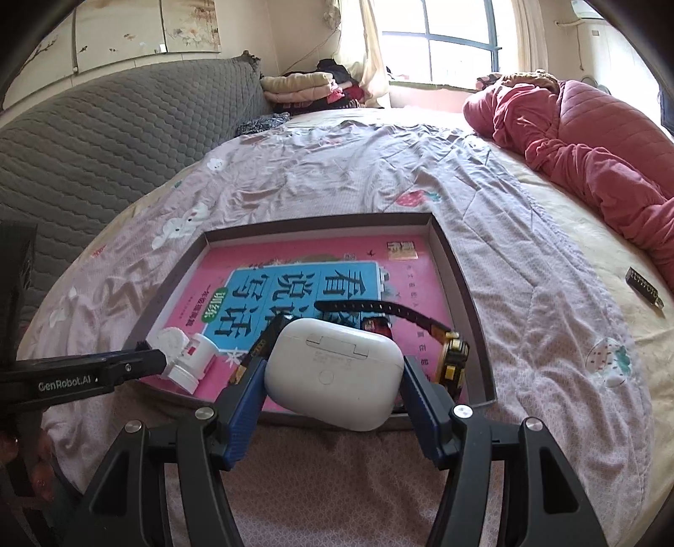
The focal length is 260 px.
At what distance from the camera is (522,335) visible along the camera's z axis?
0.190m

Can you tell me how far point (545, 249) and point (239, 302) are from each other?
0.393m

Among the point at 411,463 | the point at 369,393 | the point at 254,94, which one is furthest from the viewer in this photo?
the point at 254,94

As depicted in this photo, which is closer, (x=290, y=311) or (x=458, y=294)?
(x=458, y=294)

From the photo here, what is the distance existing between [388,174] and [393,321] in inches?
14.10

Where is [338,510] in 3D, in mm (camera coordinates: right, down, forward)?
(3, 138, 123)

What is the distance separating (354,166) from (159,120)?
878 mm

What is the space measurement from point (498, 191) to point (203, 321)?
0.520m

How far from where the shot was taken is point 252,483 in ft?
0.450

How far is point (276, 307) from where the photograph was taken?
242 millimetres

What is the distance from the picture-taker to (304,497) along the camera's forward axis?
0.130 metres

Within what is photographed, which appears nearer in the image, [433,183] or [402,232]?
[402,232]

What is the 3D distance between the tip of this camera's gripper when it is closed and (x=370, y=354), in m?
0.031

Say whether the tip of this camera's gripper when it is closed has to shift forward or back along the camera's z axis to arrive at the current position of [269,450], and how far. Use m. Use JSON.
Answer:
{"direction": "forward", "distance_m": 0.024}

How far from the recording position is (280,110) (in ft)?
4.950

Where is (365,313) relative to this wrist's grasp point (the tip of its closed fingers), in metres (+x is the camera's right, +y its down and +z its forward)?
(0.025, -0.020, 0.090)

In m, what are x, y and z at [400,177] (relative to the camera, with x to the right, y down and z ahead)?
(0.125, -0.219, 0.440)

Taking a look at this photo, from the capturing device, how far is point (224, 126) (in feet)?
3.453

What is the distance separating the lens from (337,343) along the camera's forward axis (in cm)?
10.8

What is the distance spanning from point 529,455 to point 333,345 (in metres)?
0.087

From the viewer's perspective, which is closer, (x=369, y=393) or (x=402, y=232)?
(x=369, y=393)

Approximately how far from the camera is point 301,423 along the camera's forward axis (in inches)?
5.90

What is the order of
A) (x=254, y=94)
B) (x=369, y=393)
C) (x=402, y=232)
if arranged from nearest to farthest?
(x=369, y=393) < (x=402, y=232) < (x=254, y=94)

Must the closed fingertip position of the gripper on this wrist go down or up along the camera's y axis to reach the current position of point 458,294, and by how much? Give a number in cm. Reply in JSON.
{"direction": "up", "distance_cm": 3.6}

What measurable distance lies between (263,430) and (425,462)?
0.115m

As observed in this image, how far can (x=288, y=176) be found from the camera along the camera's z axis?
0.500m

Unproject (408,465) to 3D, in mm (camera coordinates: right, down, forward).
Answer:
(48, 111, 137)
